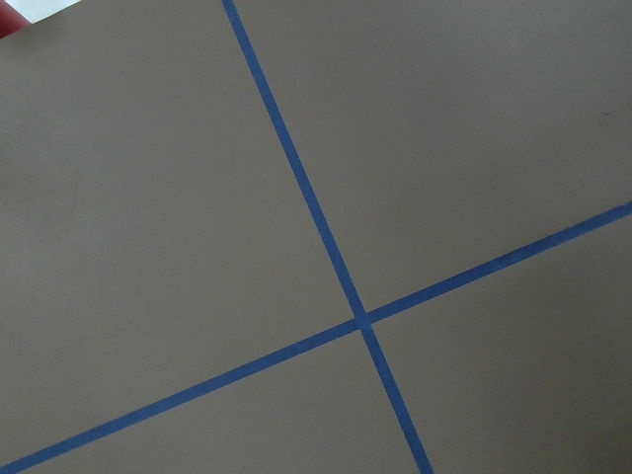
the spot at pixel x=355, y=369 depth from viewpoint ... 15 inches
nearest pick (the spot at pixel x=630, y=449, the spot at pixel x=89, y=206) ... The spot at pixel x=630, y=449
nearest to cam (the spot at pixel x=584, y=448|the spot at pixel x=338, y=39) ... The spot at pixel x=584, y=448
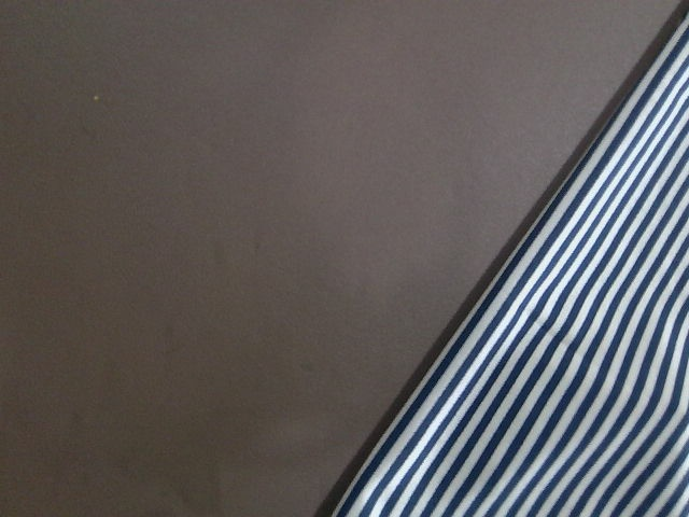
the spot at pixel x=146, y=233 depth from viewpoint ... 7 inches
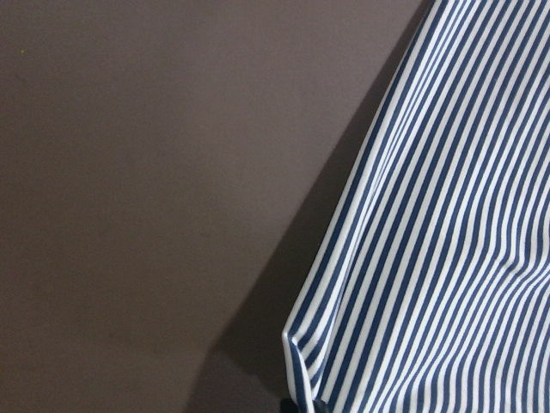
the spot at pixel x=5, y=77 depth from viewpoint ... 7 inches
